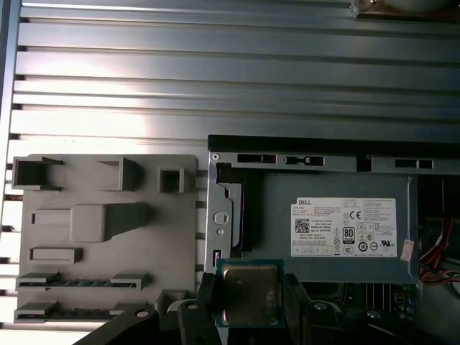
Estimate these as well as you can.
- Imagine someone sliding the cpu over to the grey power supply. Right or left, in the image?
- Right
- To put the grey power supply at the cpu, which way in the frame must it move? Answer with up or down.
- Down
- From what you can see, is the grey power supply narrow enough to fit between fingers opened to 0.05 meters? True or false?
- False
